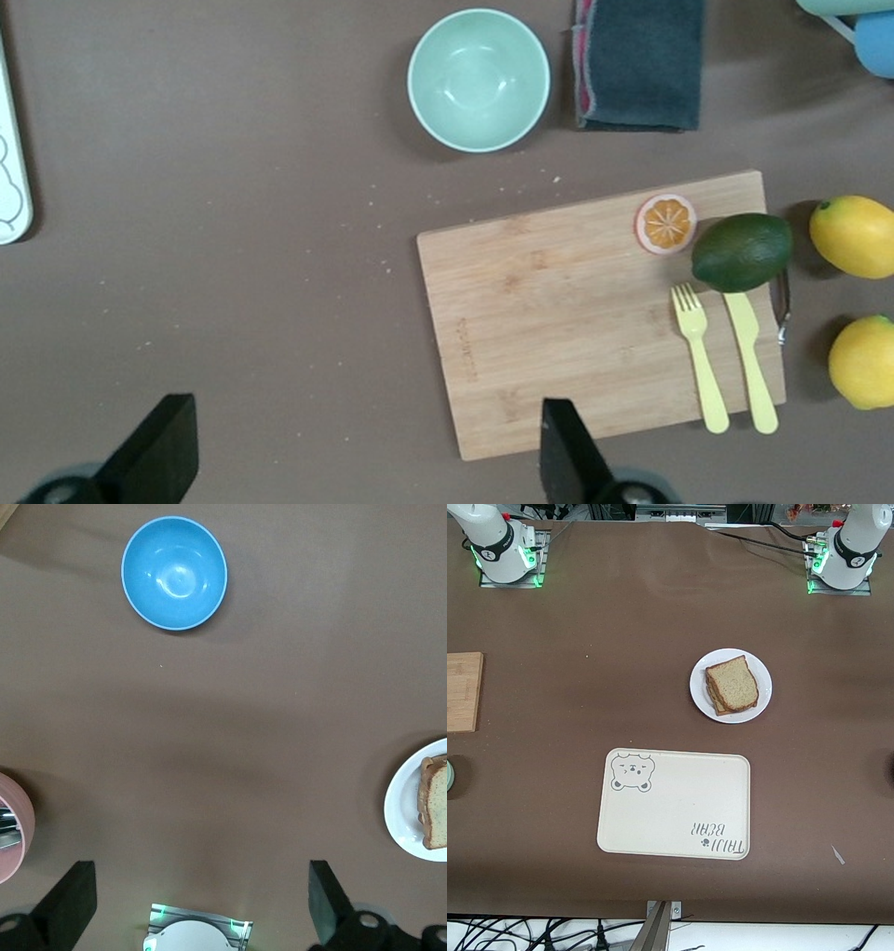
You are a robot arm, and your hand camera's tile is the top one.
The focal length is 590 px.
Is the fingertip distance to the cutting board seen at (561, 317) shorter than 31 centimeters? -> no
